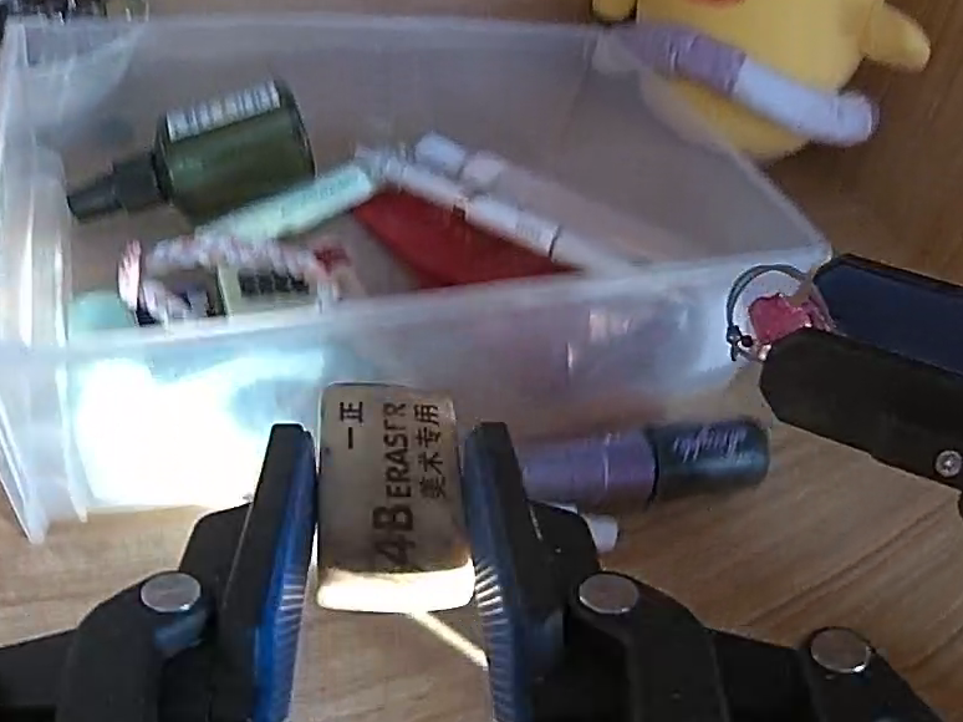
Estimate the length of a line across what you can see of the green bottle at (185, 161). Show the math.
Actual size ≈ 4.1 cm
Edges: (169, 113), (204, 219)
Size in pixels = sqrt((204 - 169)^2 + (219 - 113)^2) = 112 px
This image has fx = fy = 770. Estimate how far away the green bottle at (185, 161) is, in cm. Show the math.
Depth = focal length * actual size / size in pixels = 770 * 4.1 / 112 = 28.2 cm
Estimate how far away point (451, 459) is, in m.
0.12
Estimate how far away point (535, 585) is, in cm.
8.2
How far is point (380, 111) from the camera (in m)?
0.32
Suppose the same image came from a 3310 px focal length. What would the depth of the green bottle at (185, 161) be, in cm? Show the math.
Depth = focal length * actual size / size in pixels = 3310 * 4.1 / 112 = 121.2 cm
